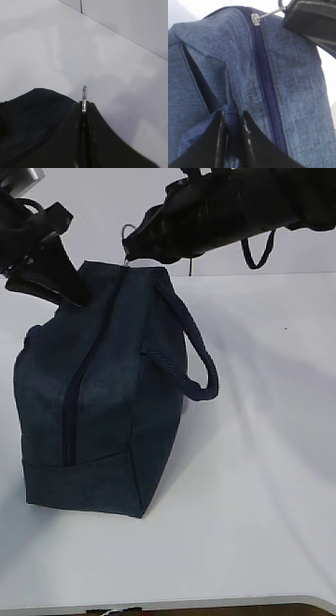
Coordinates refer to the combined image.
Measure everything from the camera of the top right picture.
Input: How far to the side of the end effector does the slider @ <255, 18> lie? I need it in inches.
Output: Right: 0.7 inches.
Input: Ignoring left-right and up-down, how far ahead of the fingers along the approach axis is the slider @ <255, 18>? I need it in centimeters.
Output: 4.1 centimeters.
